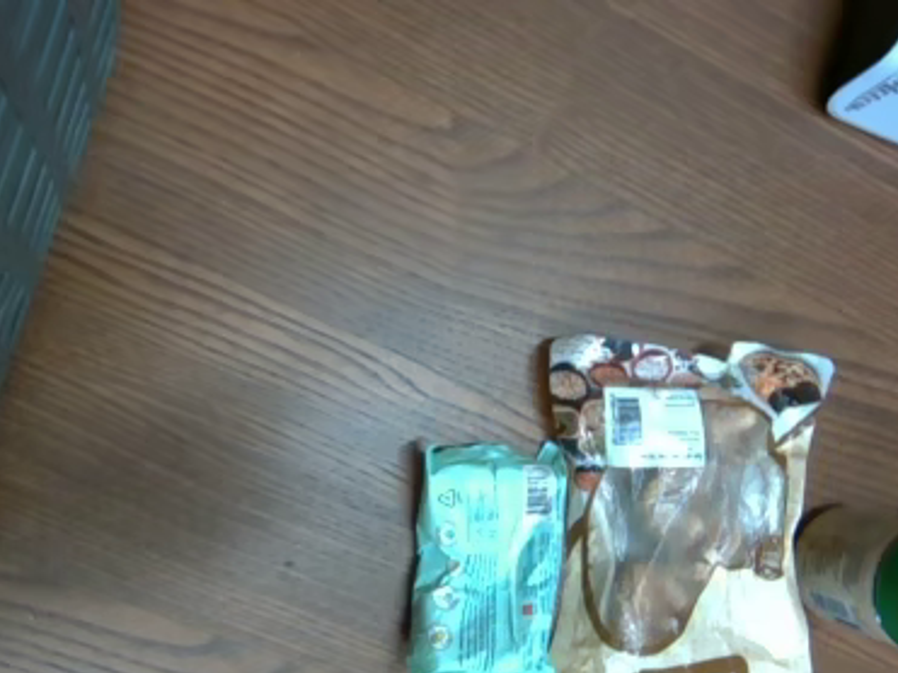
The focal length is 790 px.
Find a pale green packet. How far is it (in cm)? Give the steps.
Position in the image: (492, 504)
Endpoints: (418, 563), (561, 569)
Size in the image = sqrt((561 - 418)^2 + (569 - 563)^2) = 143 px
Physical size: about 7.0 cm
Distance = focal length * physical size / size in the image = 790 * 7.0 / 143 = 38.7 cm
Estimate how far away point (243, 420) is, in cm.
38.1
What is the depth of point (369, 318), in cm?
39.0
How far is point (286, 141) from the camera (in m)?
0.38
